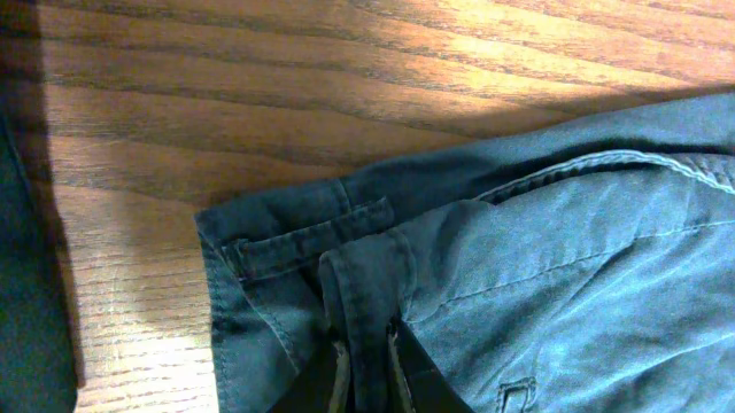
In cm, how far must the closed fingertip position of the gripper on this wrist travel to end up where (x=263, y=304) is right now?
3.4

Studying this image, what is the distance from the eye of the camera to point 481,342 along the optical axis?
0.124 m

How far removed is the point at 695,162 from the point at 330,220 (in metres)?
0.145

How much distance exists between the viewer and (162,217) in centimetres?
10.7

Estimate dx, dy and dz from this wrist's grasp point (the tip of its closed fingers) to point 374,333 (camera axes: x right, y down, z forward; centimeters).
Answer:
(0.2, -0.2, -0.1)

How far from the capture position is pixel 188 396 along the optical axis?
11.7 centimetres

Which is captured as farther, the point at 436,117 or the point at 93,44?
the point at 436,117

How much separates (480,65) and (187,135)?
0.097 meters

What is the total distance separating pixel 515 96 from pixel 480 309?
76mm

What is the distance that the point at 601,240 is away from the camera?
0.129 metres

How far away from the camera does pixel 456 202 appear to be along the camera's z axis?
4.74 inches

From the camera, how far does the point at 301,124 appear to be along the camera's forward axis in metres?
0.114

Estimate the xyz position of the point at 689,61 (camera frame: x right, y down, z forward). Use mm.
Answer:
(133, -61, 155)

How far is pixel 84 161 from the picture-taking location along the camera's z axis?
9.9cm

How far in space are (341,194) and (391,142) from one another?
0.025 m

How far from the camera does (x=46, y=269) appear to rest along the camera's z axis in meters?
0.099

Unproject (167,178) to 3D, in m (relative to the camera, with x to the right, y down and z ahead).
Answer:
(-0.058, -0.008, 0.106)

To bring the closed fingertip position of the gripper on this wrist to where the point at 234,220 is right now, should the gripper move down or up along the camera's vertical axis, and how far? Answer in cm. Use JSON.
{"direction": "up", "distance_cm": 3.0}

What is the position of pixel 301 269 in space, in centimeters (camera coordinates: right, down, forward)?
(-2.1, 1.8, 11.0)

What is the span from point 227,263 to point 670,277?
164 millimetres

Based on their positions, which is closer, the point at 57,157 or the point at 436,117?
the point at 57,157

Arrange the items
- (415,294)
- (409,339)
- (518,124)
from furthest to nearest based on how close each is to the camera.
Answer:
(518,124)
(415,294)
(409,339)

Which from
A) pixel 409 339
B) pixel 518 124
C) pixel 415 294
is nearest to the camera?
pixel 409 339

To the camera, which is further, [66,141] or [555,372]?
[555,372]

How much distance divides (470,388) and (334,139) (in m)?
0.095

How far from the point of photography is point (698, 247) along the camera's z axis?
0.471ft

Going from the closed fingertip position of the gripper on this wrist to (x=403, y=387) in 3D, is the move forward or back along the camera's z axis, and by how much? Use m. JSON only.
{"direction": "back", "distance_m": 0.034}
